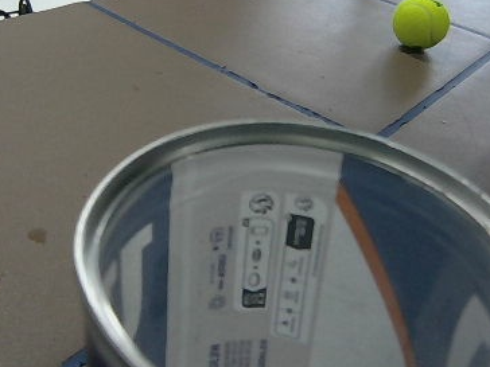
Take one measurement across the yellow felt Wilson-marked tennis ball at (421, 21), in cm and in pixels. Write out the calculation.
Real size ≈ 6.4 cm
Opposite edges: (393, 21), (448, 21)
Apparent size = 448 - 393 = 55 px
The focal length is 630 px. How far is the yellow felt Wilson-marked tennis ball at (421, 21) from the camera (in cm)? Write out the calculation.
Depth = focal length × real size / apparent size = 630 × 6.4 / 55 = 73.3 cm
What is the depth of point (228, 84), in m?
0.626
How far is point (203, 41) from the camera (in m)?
0.714
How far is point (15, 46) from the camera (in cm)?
63.2
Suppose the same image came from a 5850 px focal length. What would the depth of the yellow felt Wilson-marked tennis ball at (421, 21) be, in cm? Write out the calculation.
Depth = focal length × real size / apparent size = 5850 × 6.4 / 55 = 680.7 cm
